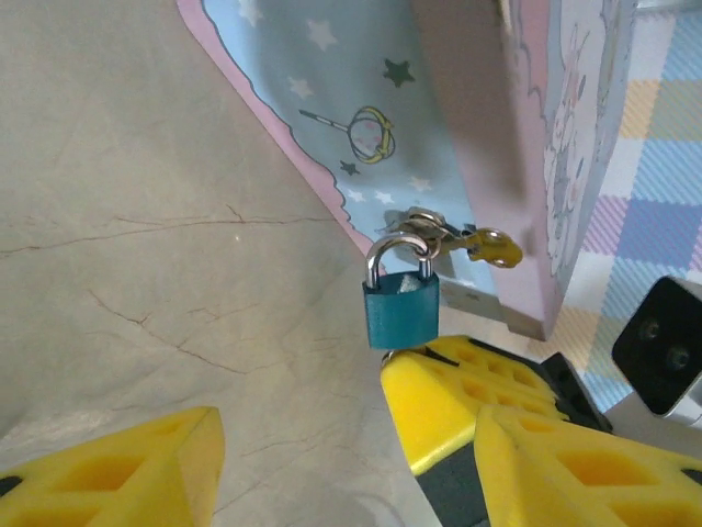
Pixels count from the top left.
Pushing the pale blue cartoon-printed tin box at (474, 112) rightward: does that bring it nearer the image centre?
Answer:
No
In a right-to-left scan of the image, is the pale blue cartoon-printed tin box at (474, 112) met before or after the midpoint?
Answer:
Before
